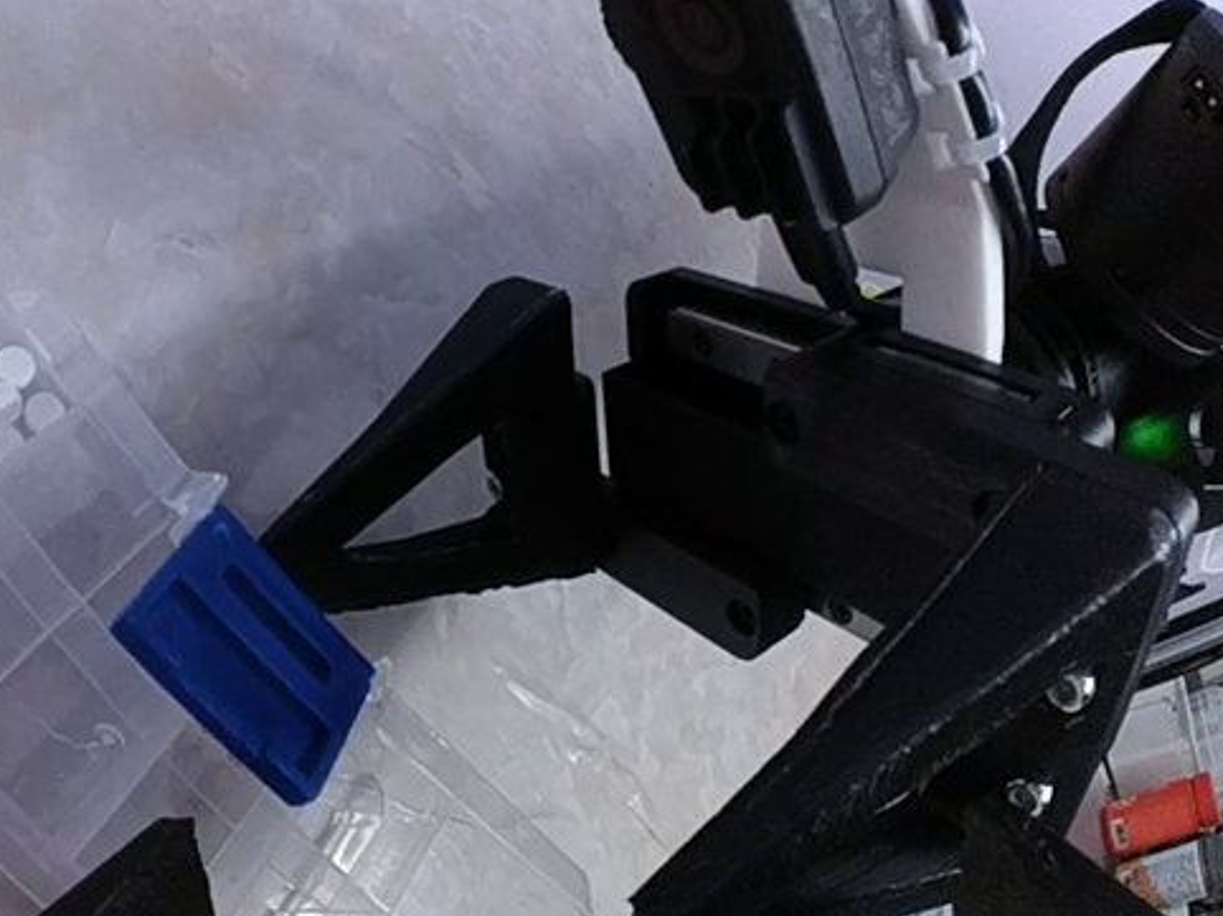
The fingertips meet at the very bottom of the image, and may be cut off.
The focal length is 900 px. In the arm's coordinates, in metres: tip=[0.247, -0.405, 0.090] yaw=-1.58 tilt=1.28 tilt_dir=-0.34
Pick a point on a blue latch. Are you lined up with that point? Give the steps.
Blue latch: at (219, 628)
Where the gripper would land if lowered straight down: (584, 871)
Gap right in the picture ≈ -0.034 m
Gap up in the picture ≈ 0.031 m
Picture right, in the arm's axes = (cos(yaw), sin(yaw)) = (cos(-1.58), sin(-1.58)) = (-0.009, -1.000)
Picture up, in the arm's axes = (-sin(yaw), cos(yaw)) = (1.000, -0.009)
Move = gap right × picture right + gap up × picture up = -0.034 × (-0.009, -1.000) + 0.031 × (1.000, -0.009) = (0.031, 0.034) m
New position = tip + move = (0.247, -0.405) + (0.031, 0.034) = (0.278, -0.371) m
Length of the move = √(0.031² + 0.034²) = 0.046 m
Lined up (within 0.02 m)? 0.046 ≥ 0.02, so no
